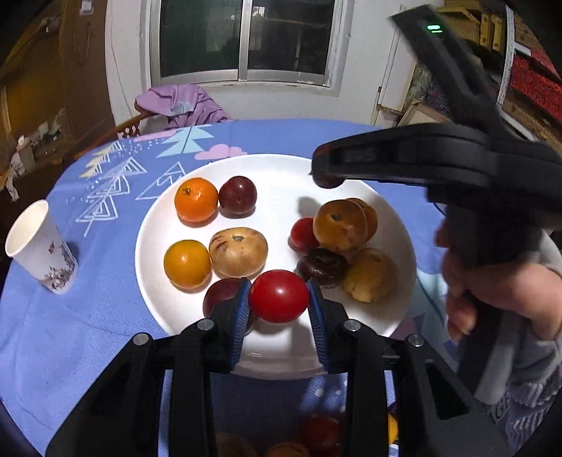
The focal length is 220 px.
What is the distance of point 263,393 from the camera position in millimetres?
121

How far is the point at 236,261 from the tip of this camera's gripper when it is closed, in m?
0.039

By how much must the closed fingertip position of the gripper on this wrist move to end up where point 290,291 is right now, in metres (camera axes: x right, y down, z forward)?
(0.006, -0.005, -0.027)

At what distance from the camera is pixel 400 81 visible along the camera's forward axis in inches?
39.72

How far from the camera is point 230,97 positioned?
1.051 meters

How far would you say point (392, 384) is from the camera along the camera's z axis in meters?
0.123

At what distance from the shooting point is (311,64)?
1.053 metres

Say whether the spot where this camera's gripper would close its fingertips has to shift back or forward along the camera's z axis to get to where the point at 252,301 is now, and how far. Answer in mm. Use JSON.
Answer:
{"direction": "back", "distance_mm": 23}

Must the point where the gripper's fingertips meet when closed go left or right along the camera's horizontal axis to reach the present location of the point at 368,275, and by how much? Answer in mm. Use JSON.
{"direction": "right", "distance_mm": 67}

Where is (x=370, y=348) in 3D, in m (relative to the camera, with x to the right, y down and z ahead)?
(0.033, 0.041, 0.063)

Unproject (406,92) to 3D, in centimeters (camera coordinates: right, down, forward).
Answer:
(89.4, -96.4, 106.7)

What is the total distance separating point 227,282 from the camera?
134 millimetres

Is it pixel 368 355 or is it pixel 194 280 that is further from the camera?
pixel 194 280

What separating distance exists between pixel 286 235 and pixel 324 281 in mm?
76

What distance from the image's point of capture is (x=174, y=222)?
0.667ft

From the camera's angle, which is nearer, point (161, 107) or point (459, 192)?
point (459, 192)

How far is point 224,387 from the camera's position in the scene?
12.1 centimetres

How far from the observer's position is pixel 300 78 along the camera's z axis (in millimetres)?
1108

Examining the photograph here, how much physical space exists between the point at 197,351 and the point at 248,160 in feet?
0.801

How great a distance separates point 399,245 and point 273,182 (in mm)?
168

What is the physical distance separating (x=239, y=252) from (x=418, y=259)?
206 millimetres

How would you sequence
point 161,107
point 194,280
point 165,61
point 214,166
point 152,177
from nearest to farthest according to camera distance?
point 194,280 < point 214,166 < point 152,177 < point 161,107 < point 165,61

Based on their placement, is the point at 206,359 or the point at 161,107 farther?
the point at 161,107

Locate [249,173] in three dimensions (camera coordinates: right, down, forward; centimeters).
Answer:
(-3.5, -7.5, 26.7)

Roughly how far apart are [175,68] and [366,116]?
4.206ft

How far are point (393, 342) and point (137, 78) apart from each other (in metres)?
1.418

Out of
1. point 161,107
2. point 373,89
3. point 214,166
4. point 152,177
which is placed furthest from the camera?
point 373,89
